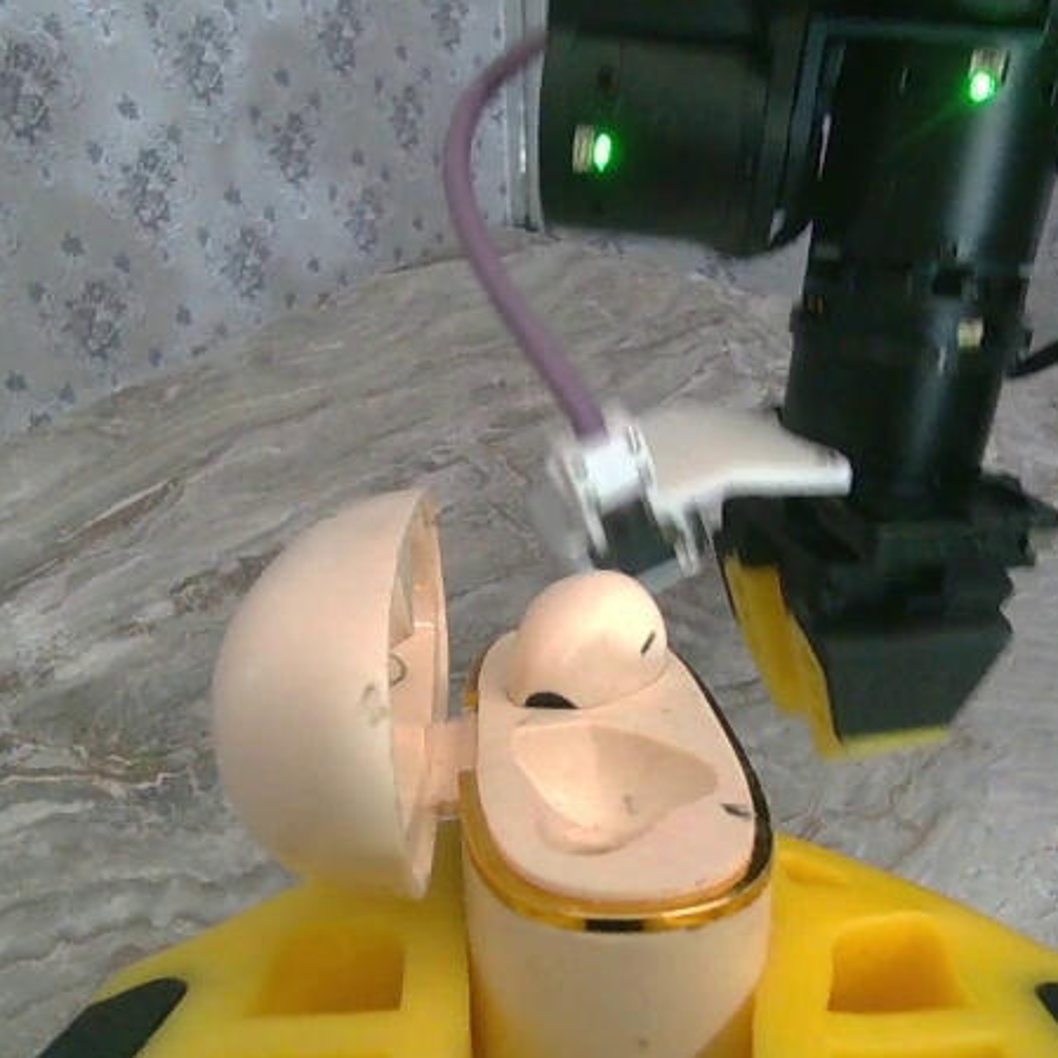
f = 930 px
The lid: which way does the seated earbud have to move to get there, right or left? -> Left
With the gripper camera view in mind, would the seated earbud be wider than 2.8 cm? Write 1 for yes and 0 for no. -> 0
